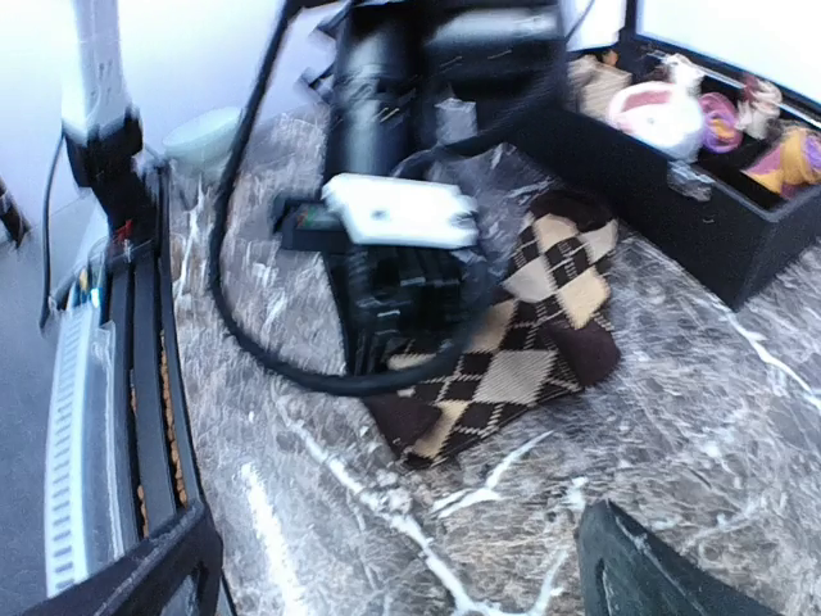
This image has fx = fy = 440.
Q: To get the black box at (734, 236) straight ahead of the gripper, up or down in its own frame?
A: Up.
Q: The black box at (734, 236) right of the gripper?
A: yes
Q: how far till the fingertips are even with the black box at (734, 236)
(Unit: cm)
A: About 15.0 cm.
